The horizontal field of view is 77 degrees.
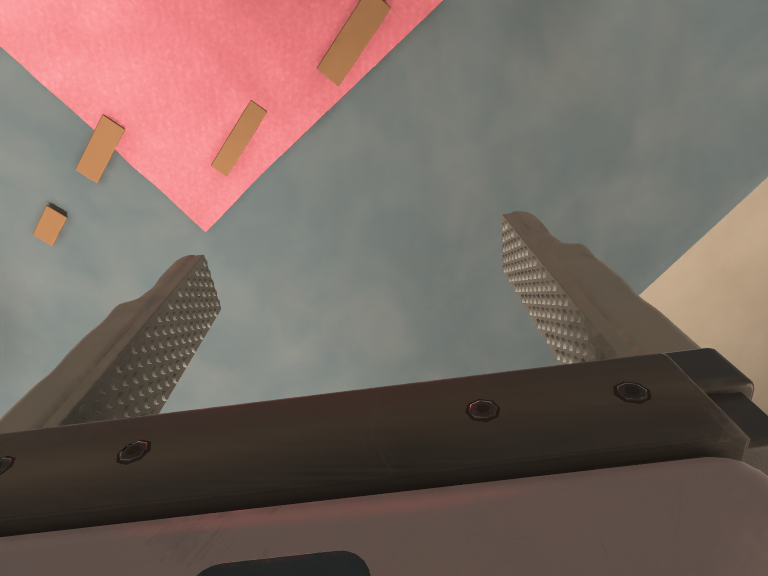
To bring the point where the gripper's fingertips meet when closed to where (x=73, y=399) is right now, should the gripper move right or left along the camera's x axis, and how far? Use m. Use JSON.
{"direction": "left", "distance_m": 0.057}

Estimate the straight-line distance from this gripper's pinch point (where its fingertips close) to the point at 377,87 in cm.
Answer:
11.8

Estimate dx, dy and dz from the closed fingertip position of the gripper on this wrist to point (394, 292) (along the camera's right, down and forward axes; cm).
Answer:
(1.7, 1.2, 12.1)

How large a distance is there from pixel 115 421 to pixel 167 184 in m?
0.224

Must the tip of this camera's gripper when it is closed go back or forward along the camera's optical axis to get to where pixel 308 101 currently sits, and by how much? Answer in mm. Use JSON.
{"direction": "forward", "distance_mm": 69}

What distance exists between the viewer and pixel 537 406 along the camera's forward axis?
0.221 ft

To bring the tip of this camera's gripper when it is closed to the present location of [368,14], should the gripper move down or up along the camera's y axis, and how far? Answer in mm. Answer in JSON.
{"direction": "up", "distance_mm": 124}

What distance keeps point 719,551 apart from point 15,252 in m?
0.353

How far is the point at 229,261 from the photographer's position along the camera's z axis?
0.967 ft

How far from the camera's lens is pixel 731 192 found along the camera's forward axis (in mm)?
283

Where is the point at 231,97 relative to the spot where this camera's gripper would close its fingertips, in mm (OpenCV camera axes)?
(-69, -89, 67)

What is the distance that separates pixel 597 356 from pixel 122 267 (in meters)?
0.282

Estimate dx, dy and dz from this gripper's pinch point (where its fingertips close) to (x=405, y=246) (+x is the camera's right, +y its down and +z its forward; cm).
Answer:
(2.3, -1.6, 10.8)

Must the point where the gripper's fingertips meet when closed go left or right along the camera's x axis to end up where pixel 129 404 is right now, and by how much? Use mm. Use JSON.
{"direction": "left", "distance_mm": 54}

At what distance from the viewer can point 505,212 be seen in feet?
0.935

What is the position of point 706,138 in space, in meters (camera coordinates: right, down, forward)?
(0.179, -0.083, 0.269)

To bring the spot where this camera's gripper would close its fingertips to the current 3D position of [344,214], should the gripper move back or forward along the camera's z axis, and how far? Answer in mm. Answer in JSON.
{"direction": "forward", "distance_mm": 98}

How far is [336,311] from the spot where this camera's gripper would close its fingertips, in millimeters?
130

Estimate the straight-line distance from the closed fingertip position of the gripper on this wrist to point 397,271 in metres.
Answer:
0.116

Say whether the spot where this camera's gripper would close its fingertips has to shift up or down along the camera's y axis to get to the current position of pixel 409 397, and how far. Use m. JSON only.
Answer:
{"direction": "down", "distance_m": 0.026}
